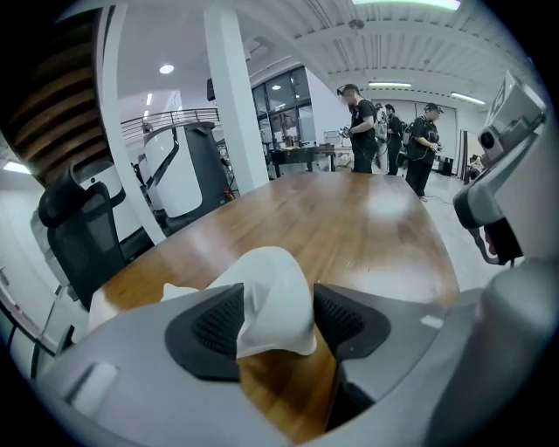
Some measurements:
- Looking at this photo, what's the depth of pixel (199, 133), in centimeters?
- 102.4 centimeters
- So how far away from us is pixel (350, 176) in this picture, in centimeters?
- 54.9 centimeters
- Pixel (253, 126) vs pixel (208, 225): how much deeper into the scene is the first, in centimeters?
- 61.4 centimeters
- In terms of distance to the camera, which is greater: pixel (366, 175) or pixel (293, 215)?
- pixel (366, 175)
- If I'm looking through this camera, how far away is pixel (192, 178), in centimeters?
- 108.6 centimeters
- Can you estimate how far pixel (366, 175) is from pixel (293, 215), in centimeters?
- 46.2 centimeters
